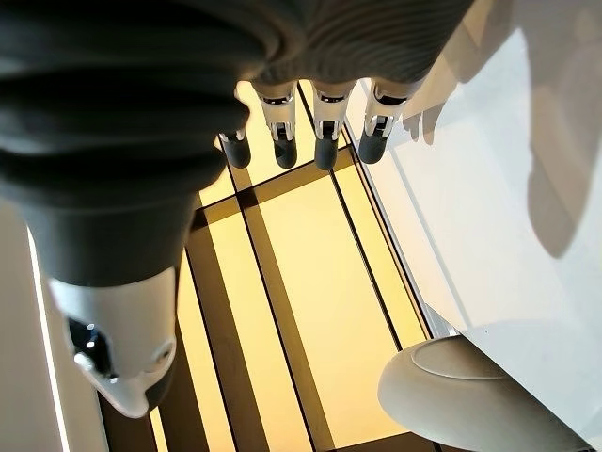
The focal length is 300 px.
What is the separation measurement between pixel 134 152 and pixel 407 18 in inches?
2.48

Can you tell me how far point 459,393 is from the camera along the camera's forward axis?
243mm

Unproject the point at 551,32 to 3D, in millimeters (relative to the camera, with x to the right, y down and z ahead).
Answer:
(61, -48, 67)

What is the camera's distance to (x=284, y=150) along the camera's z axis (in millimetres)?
176

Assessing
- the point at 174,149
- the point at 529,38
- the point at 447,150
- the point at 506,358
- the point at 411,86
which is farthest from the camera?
the point at 506,358

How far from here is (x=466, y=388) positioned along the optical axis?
245 millimetres

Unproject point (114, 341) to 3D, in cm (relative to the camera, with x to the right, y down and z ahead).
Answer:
(-3.8, 2.2, 6.6)

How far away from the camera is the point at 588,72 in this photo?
0.061m

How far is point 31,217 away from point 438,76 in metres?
0.160

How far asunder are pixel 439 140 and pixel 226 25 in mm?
157

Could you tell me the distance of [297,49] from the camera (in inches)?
2.67

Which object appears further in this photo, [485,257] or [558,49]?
[485,257]

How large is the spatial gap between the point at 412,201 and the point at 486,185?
0.625ft

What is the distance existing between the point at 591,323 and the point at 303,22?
122mm

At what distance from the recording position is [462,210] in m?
0.174

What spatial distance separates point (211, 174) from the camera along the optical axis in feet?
0.197

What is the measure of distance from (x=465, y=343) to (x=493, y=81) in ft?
1.074

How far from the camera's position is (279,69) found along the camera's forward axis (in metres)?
0.081

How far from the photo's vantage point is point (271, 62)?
69mm

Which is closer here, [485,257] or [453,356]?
[485,257]

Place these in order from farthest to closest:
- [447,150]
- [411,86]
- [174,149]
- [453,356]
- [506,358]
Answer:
[453,356] > [506,358] > [447,150] > [411,86] > [174,149]

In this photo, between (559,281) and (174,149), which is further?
(559,281)

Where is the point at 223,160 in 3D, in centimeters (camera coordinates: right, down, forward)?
(-1.3, -1.7, 6.3)
